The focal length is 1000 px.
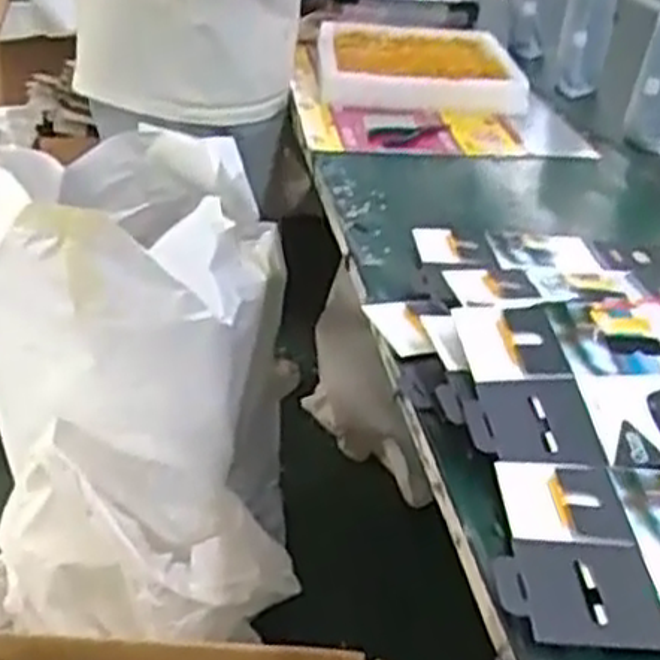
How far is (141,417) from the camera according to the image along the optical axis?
1257 mm

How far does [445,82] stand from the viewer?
142.5 cm

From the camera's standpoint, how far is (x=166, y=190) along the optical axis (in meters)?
1.396

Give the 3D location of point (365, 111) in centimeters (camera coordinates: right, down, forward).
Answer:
(4.8, -30.2, 138.0)

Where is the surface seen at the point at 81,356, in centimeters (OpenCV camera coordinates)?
(-30.4, 3.2, 121.4)

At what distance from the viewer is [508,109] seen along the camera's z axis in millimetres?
1424

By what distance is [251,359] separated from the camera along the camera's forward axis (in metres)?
1.266

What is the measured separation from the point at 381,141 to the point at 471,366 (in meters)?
0.681

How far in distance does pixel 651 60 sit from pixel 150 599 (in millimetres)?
926

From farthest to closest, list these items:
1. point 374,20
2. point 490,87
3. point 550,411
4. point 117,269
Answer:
point 374,20
point 490,87
point 117,269
point 550,411

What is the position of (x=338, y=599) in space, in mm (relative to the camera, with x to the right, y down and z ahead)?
(16, 513, 1887)

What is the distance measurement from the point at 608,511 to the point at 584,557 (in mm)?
47

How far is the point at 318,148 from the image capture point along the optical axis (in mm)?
1265

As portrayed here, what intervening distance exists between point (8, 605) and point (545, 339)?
2.887 ft

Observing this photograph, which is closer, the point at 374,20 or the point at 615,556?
the point at 615,556

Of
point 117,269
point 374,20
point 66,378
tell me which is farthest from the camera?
point 374,20

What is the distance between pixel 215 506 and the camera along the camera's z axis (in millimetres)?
1299

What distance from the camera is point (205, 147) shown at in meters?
1.328

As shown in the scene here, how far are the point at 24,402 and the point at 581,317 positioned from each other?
86.6cm

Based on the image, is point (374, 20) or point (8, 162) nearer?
point (8, 162)

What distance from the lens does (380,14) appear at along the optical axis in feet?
5.931

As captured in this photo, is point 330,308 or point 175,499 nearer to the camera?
point 175,499

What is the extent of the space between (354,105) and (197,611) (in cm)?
71.5
